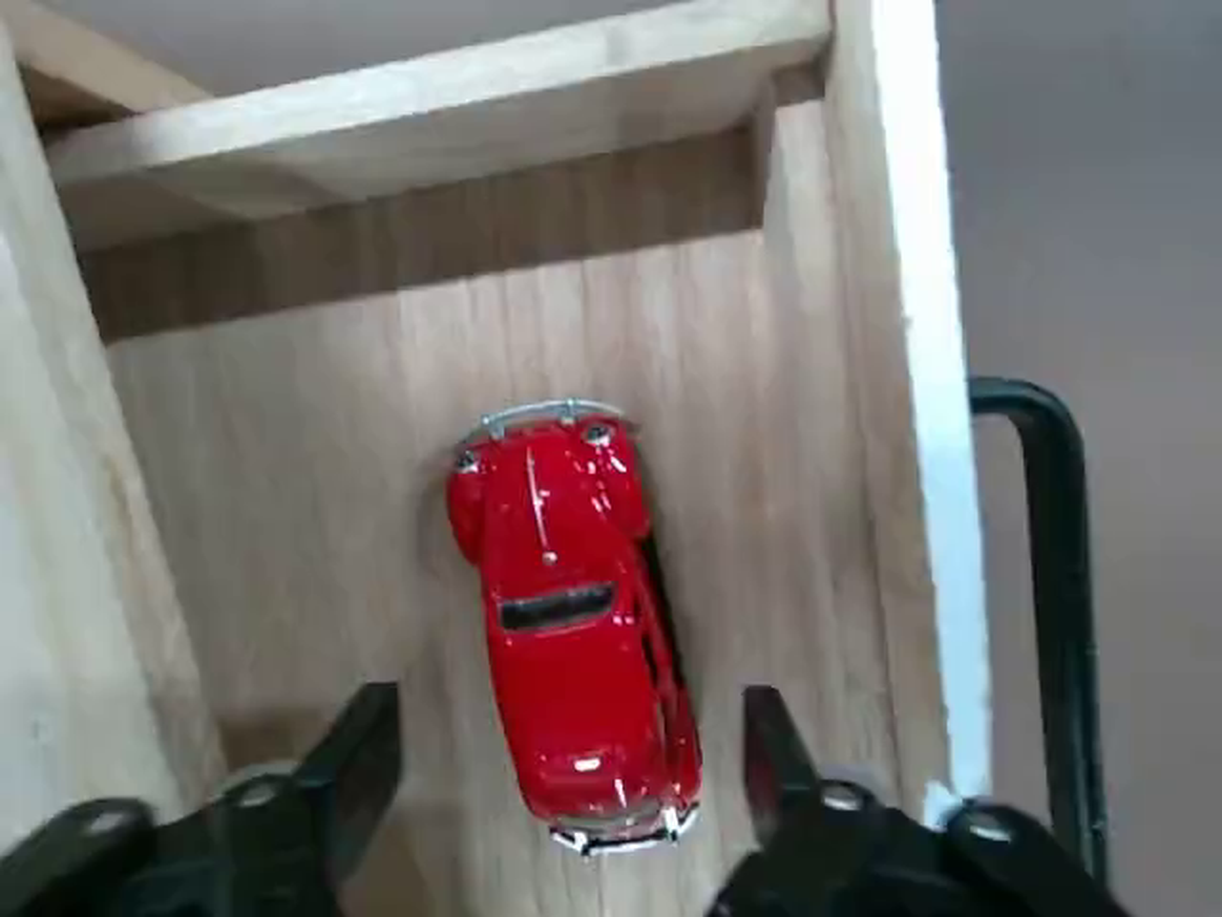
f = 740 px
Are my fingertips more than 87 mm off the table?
yep

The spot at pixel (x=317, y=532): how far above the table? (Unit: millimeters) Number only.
125

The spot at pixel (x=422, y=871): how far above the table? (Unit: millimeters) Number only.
124

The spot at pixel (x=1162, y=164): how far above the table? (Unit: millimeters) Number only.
0

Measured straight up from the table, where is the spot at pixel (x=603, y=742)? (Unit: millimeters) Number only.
153

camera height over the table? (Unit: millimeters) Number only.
311

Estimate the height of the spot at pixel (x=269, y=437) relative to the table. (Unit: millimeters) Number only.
125

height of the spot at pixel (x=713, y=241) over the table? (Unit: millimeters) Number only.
124

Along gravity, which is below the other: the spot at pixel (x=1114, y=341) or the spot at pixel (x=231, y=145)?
spot at pixel (x=1114, y=341)

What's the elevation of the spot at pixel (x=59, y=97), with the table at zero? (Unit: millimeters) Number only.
186

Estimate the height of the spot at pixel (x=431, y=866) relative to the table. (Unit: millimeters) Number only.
124

